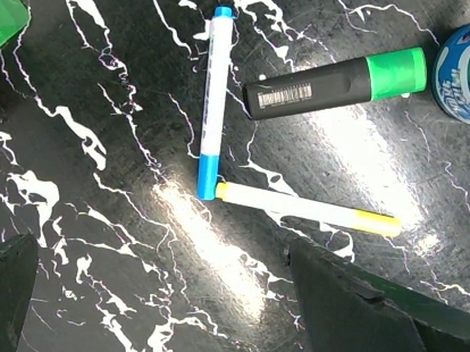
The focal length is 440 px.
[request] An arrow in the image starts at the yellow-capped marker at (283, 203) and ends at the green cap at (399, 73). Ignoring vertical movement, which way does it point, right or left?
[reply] Right.
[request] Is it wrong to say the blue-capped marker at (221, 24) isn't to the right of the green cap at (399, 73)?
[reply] No.
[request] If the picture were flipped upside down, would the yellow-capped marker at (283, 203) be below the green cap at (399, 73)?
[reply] No.
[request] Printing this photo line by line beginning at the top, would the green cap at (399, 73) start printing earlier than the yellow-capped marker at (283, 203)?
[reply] Yes.
